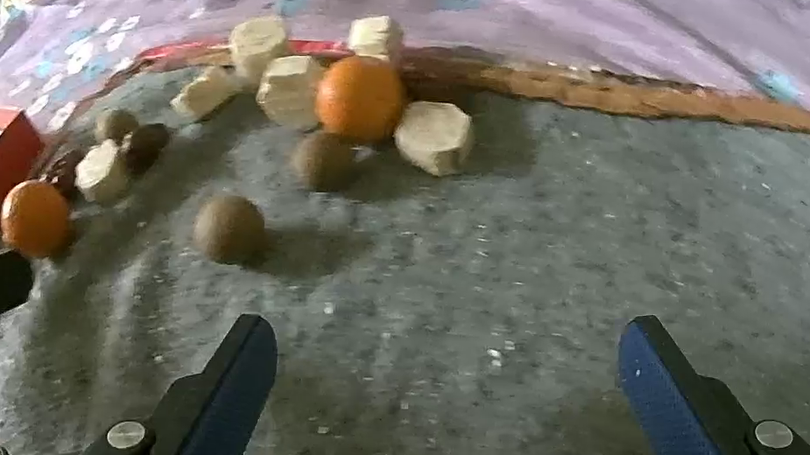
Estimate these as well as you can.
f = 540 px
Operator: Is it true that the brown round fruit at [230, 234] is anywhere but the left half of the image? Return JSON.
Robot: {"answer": "no"}
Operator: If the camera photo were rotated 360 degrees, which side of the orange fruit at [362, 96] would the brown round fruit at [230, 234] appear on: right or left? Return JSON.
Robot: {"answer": "left"}
